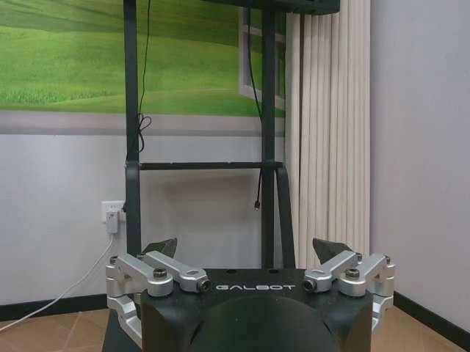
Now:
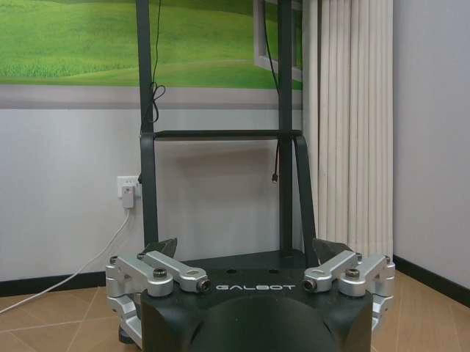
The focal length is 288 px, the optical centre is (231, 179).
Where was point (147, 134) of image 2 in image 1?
[132, 163]
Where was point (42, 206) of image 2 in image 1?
[24, 231]
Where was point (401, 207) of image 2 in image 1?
[377, 232]
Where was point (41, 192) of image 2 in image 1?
[24, 217]
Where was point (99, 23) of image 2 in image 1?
[87, 52]
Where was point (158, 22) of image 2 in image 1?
[145, 51]
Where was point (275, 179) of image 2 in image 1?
[257, 206]
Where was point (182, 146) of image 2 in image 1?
[167, 171]
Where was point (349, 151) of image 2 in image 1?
[328, 179]
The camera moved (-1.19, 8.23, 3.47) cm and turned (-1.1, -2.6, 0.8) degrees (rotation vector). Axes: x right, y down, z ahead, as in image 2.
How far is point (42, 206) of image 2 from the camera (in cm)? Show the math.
In image 1: (24, 231)
Lens distortion: small
With the camera's turn undone = (24, 231) rotated by (1.1, 2.6, -0.8) degrees = (45, 227)
Parallax in y = 227 - 206 = 21 px
Pixels from centre = 227 - 179 = 48 px
Depth = (focal length * move down - pixels from centre * move ahead) / parallax = (288 * 8.23 - 48 * 3.47) / 21 = (2370.24 - 166.56) / 21 = 2203.68 / 21 = 104.9 cm
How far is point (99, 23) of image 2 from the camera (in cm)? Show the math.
In image 1: (87, 52)
Lens distortion: small
With the camera's turn undone = (87, 52) rotated by (1.1, 2.6, -0.8) degrees = (100, 50)
Parallax in y = 50 - 23 = 27 px
Pixels from centre = 50 - 179 = -129 px
Depth = (focal length * move down - pixels from centre * move ahead) / parallax = (288 * 8.23 - (-129) * 3.47) / 27 = (2370.24 - (-447.63)) / 27 = 2817.87 / 27 = 104.4 cm
